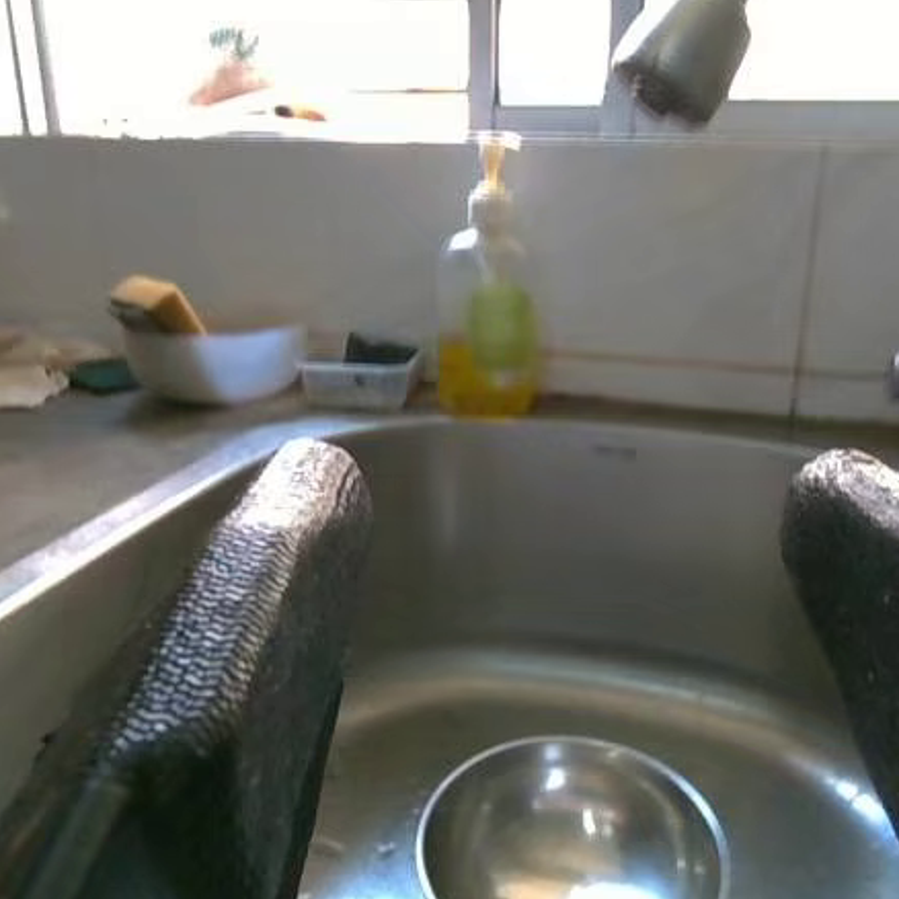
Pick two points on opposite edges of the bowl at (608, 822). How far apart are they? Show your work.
Real span ≈ 15.1 cm
Edges: (419, 822), (717, 822)
Apparent span = 717 − 419 = 298 px
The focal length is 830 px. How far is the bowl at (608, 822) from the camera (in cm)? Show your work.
Depth = focal length × real span / apparent span = 830 × 15.1 / 298 = 42.1 cm
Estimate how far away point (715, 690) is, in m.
0.581
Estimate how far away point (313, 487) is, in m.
0.085
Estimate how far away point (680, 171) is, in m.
0.586
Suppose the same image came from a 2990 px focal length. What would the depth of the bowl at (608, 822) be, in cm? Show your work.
Depth = focal length × real span / apparent span = 2990 × 15.1 / 298 = 151.5 cm
